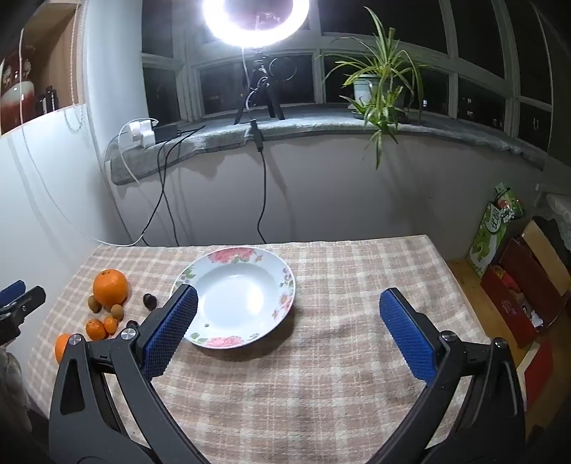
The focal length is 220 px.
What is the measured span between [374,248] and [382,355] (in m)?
0.206

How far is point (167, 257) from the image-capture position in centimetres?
39.2

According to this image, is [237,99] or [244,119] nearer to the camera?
[244,119]

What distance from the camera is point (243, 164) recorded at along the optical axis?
1.564ft

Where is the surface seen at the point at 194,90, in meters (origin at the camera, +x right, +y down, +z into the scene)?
(-0.519, -0.754, 0.979)

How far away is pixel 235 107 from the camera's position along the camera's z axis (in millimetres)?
1102

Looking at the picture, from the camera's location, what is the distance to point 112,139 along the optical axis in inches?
19.01

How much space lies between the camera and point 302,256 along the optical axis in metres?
0.375

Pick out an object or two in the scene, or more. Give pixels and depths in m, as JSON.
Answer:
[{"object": "potted plant", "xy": [378, 89], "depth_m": 0.322}]

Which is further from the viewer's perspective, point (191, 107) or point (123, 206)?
point (191, 107)

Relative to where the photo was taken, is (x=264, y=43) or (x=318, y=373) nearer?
(x=318, y=373)

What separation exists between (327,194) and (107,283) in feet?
1.636

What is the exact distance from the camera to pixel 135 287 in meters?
0.323

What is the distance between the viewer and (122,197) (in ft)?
1.712

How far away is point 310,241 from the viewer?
58.9 cm

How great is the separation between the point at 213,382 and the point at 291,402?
9.0 centimetres

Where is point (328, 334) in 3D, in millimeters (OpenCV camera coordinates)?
(51, 134, 244)

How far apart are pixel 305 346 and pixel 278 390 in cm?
6.6
